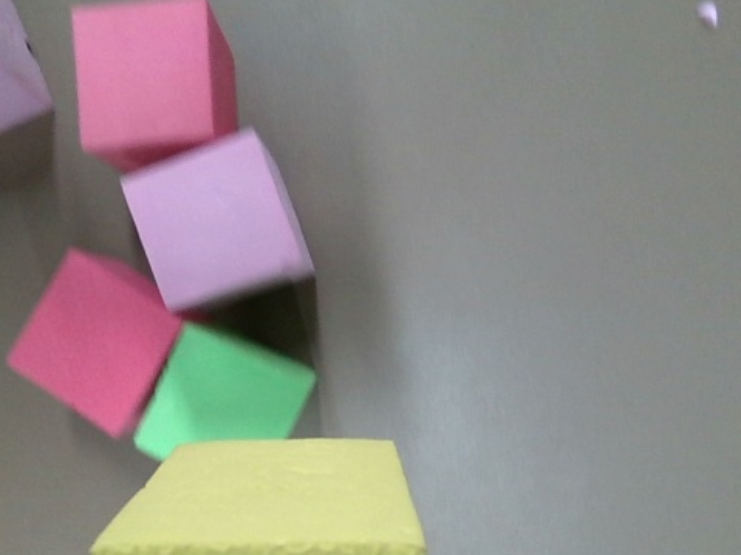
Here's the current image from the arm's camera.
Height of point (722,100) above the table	0.0 centimeters.
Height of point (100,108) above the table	5.8 centimeters.
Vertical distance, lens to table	30.9 centimeters.
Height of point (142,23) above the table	5.8 centimeters.
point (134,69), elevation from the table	5.8 centimeters.
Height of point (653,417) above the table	0.0 centimeters.
